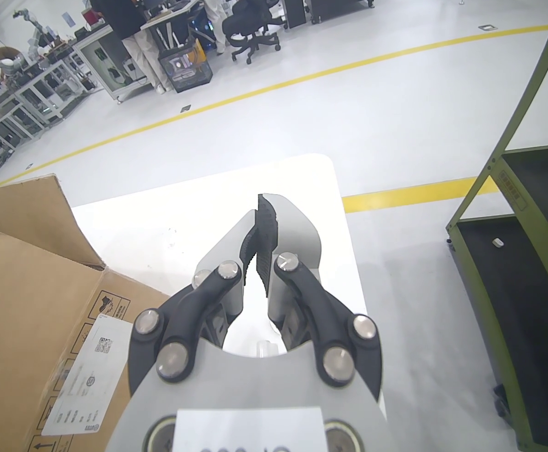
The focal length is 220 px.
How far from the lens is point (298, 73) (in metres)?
2.007

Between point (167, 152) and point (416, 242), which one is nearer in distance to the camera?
point (416, 242)

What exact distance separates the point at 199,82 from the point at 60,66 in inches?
121.76

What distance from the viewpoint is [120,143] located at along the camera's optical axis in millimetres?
2272

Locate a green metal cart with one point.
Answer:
(517, 252)

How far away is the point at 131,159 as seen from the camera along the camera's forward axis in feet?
6.581

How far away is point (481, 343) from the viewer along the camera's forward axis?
0.713 meters

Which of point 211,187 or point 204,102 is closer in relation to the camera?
point 211,187

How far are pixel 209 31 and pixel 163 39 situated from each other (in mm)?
699

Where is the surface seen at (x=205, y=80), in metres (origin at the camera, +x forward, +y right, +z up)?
(2.477, -0.844, 1.758)

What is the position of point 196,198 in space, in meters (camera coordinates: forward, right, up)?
(0.533, -0.197, 0.069)

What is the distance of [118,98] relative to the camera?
122.39 inches

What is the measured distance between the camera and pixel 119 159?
81.62 inches

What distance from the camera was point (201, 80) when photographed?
8.099 feet

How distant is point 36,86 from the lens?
3011 millimetres

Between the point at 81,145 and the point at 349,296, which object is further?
the point at 81,145

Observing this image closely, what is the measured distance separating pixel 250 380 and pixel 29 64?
18.754 feet

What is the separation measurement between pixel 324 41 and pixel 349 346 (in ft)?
9.937
